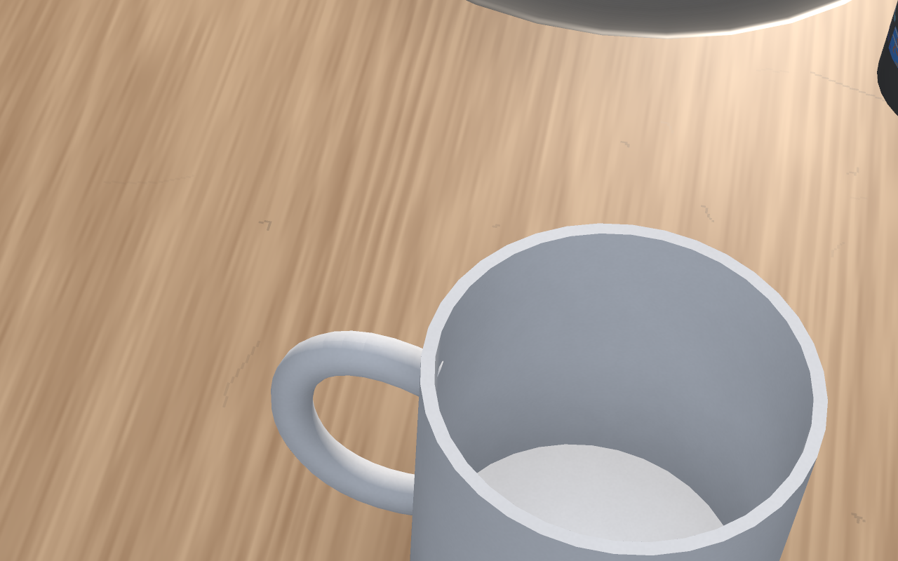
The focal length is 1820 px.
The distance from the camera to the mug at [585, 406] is 18 inches.
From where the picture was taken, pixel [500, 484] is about 18 inches away.
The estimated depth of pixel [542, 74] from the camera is 22 inches.
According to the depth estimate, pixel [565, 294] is 17 inches from the camera.
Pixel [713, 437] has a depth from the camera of 18 inches.
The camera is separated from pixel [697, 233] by 21 inches.
